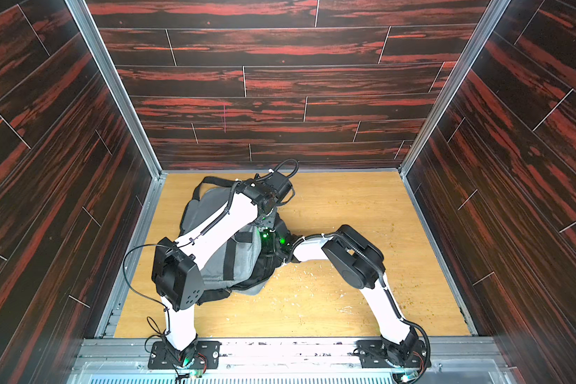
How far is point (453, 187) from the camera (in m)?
0.920
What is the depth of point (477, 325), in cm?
83.9
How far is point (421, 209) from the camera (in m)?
1.142
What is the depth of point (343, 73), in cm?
88.4
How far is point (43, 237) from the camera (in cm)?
63.4
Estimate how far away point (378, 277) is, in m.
0.601
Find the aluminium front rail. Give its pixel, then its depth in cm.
(290, 361), 73.9 cm
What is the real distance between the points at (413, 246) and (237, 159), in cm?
81.2
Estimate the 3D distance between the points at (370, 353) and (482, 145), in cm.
71.6
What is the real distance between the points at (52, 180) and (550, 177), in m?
1.219
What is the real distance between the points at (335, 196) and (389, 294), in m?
0.583
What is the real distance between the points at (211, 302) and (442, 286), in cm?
79.4
